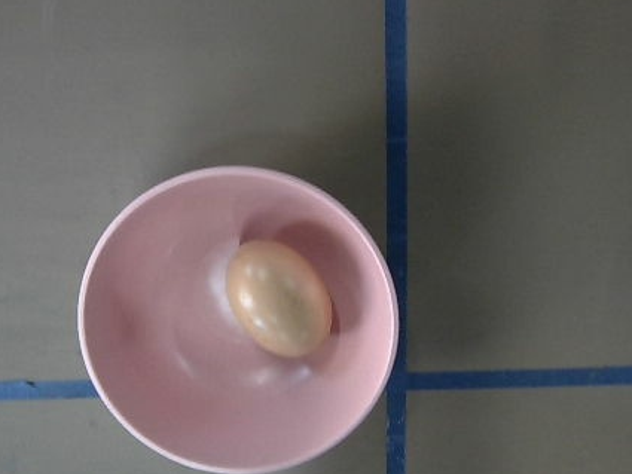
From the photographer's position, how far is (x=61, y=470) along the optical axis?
0.360 m

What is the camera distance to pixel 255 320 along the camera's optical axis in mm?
307

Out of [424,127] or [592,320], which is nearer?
[424,127]

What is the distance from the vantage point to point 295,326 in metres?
0.303

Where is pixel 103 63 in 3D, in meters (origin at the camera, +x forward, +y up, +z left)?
(0.316, 0.081, 0.098)

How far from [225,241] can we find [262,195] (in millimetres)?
42

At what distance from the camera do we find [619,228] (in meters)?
0.336

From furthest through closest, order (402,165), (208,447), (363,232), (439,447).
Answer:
(439,447), (402,165), (208,447), (363,232)

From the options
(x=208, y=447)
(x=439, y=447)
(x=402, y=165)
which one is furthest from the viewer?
(x=439, y=447)

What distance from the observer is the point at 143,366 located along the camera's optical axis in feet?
1.034

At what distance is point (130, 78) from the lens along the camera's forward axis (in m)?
0.318

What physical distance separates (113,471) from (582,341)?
0.253m

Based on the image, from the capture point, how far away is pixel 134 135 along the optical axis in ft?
1.061

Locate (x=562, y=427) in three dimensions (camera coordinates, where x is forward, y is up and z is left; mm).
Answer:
(359, -98, -127)

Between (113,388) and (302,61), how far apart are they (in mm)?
170

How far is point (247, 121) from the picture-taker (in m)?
0.323

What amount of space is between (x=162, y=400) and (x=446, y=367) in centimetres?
14.3

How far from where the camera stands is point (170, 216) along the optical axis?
0.973 feet

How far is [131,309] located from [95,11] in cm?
13.8

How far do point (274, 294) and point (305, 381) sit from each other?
0.169 ft

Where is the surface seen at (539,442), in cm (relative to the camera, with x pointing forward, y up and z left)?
(36.0, -10.7, -11.6)

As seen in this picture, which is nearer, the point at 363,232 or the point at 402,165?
the point at 363,232

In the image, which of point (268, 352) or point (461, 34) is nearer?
point (461, 34)
